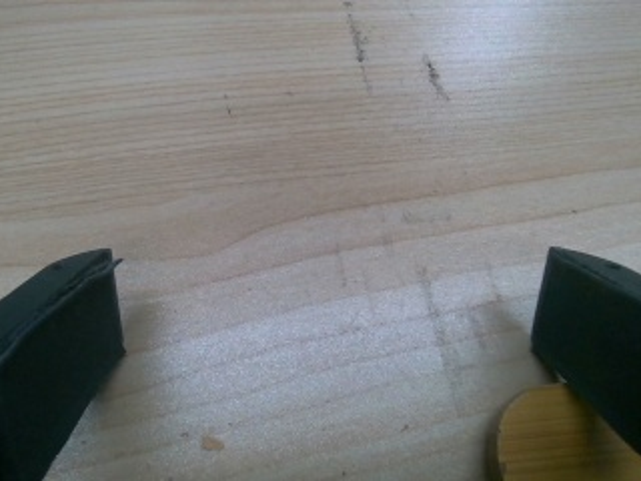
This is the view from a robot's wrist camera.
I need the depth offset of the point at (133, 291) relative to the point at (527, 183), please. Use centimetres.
-2.2 cm
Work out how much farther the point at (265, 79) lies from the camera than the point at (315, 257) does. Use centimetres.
2.6 cm
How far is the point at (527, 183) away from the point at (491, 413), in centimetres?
6.2 cm
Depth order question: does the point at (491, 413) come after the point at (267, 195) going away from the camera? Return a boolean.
false
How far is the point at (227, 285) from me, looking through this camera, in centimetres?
10.2 cm
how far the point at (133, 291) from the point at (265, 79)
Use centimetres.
7.5 cm
